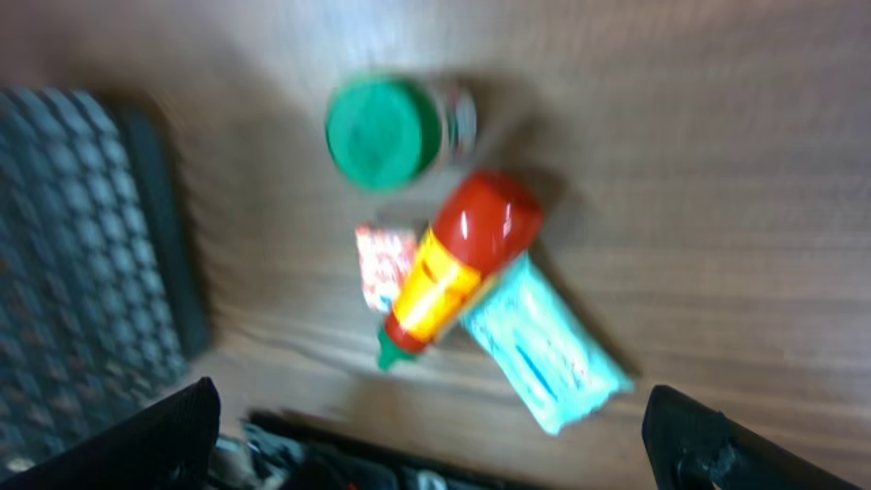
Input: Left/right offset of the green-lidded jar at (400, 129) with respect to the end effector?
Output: Left: 1.8 cm
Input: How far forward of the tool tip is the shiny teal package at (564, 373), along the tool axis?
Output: 17.3 cm
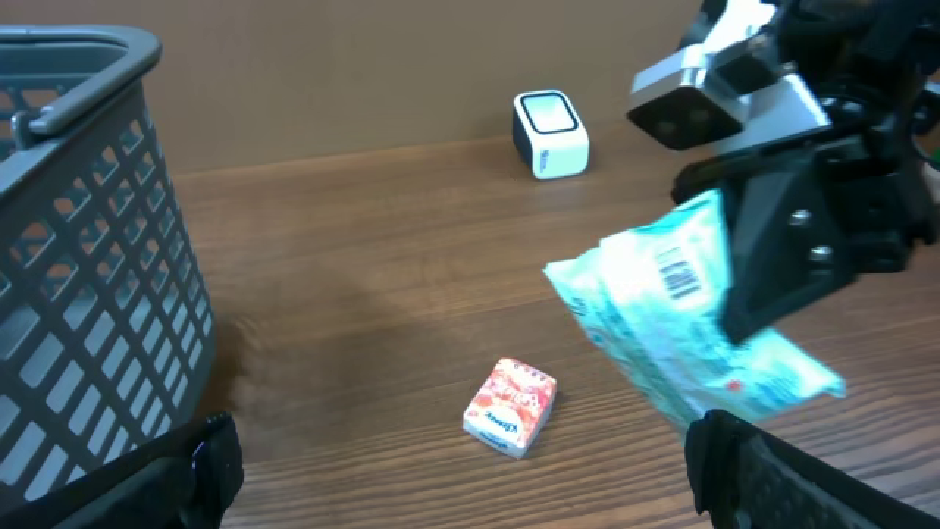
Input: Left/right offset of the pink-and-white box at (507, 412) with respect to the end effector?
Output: Right: 2.9 cm
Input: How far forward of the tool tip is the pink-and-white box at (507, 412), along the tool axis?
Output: 23.1 cm
